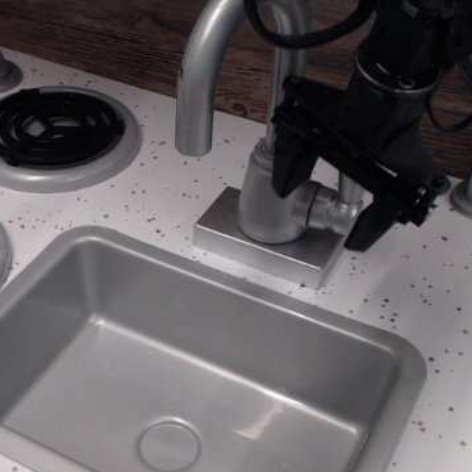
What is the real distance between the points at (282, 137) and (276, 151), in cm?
1.1
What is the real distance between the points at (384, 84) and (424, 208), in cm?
7.6
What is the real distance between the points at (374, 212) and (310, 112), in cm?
6.1
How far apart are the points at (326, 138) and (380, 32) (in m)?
0.078
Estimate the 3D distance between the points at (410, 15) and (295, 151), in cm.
10.5
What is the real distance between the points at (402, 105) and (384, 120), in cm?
1.1
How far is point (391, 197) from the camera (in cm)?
40.5
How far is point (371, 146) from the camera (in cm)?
39.5
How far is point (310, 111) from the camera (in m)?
0.413
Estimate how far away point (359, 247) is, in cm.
44.0
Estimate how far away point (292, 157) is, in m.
0.434
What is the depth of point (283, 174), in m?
0.448
